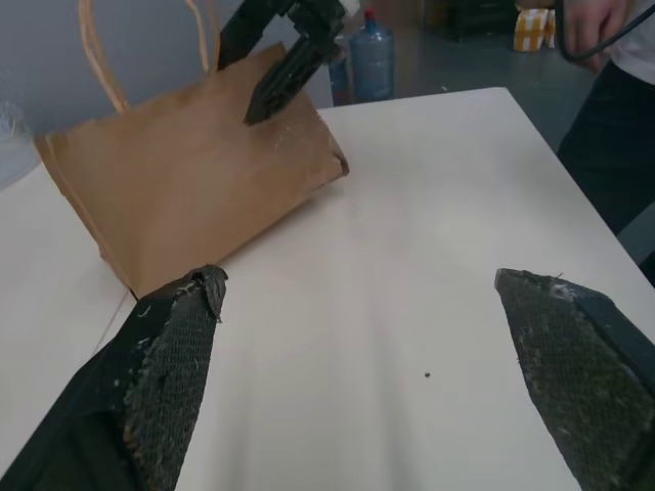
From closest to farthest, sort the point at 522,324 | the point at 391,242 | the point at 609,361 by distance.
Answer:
the point at 609,361, the point at 522,324, the point at 391,242

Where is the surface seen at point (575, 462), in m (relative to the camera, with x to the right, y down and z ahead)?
(0.045, 0.038, 0.072)

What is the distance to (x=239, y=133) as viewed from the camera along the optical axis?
325 mm

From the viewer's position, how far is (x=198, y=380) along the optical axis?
8.3cm

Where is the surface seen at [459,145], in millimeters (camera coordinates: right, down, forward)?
(146, -118, 443)

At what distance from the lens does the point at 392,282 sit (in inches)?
11.85

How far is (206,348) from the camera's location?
0.089 m

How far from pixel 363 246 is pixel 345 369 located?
11.8 centimetres

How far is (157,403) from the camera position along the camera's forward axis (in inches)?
2.53

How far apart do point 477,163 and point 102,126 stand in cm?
34.0

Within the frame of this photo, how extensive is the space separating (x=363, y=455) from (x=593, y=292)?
172 mm

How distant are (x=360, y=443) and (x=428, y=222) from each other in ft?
0.644

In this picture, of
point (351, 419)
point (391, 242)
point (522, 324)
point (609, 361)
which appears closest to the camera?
point (609, 361)

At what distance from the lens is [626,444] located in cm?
6.0

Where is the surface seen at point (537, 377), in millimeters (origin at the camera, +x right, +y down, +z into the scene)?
(44, 27, 84)

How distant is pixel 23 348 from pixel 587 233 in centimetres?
45.7

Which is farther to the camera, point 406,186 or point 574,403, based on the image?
point 406,186

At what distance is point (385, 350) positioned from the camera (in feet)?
0.847

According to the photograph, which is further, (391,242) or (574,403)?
(391,242)

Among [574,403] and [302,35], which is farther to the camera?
[302,35]

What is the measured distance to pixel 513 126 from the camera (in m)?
0.470

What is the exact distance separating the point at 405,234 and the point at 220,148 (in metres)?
0.168

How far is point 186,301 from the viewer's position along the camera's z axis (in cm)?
7.9
